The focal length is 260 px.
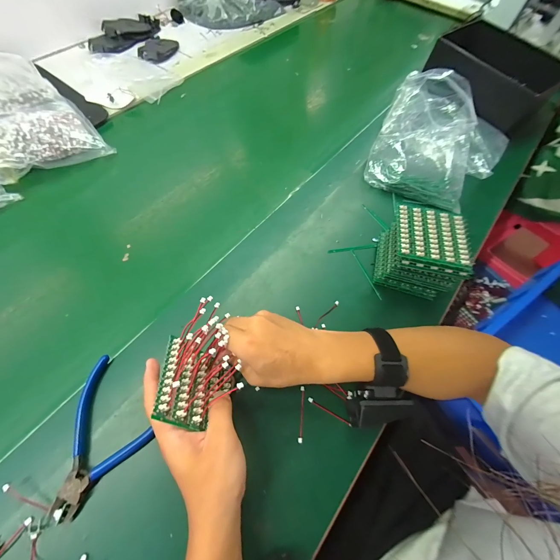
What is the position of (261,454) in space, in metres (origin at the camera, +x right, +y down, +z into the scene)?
(-0.020, 0.192, 0.289)

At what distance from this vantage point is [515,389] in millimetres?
263

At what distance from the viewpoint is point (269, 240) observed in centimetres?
40.7

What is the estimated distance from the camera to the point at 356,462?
0.290m

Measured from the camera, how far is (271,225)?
0.426 meters

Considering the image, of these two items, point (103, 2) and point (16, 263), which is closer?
point (16, 263)

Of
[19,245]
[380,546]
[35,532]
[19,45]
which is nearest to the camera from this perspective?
[35,532]

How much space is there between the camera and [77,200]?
0.522 meters

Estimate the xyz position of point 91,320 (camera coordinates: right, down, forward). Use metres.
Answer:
(-0.414, 0.090, 0.579)

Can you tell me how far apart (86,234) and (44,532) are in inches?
19.00

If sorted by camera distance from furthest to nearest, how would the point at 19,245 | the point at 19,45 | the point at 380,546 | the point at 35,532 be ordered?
the point at 19,45, the point at 19,245, the point at 380,546, the point at 35,532

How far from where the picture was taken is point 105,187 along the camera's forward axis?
54.7cm

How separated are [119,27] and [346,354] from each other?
3.025 ft

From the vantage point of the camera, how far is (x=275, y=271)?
1.232 feet

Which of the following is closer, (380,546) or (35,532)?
(35,532)

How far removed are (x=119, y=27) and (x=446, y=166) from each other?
0.832 metres

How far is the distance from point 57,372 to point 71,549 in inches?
15.93

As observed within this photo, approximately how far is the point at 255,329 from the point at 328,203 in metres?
0.281

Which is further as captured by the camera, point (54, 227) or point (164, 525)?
point (54, 227)

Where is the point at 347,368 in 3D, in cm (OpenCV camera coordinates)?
(6.7, 8.8, 26.2)

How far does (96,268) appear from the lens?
22.57 inches

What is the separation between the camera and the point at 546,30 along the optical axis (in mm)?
730

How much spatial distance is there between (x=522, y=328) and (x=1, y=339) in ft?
4.648
